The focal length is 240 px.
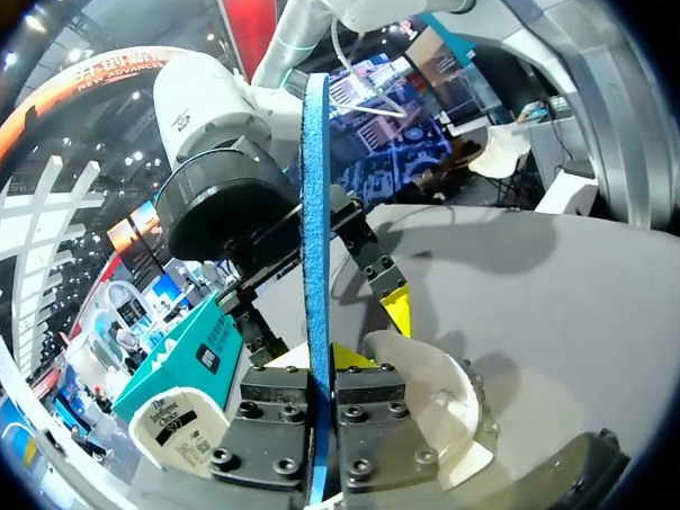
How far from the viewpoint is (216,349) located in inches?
17.26

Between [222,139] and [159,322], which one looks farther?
[159,322]

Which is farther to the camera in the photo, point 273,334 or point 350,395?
point 273,334

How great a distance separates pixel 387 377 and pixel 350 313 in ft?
1.05

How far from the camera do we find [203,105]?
139mm

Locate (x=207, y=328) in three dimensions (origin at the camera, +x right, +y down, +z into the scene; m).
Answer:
(-0.297, 0.165, 0.461)

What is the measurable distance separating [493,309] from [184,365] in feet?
1.52

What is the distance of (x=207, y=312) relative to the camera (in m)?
0.50

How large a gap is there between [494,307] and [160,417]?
0.993 feet

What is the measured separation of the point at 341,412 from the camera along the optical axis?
65mm

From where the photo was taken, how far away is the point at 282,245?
158mm

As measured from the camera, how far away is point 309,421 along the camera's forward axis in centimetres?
6.4

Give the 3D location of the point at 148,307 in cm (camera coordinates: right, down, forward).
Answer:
(-475.4, 131.1, 439.9)

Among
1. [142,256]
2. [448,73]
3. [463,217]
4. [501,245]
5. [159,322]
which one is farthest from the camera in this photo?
[142,256]

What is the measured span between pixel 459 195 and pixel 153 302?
664.2cm

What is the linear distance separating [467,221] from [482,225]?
0.156 feet

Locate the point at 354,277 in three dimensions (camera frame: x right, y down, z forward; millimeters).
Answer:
(30, 48, 506)

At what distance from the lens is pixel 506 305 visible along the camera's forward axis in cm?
19.9

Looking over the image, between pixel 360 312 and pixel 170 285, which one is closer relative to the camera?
pixel 360 312

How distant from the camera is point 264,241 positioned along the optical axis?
0.15 meters

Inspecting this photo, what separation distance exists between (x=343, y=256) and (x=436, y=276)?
0.37 m

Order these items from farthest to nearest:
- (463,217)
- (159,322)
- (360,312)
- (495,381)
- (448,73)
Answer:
(159,322), (448,73), (463,217), (360,312), (495,381)

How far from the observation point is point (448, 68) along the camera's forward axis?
11.110 feet
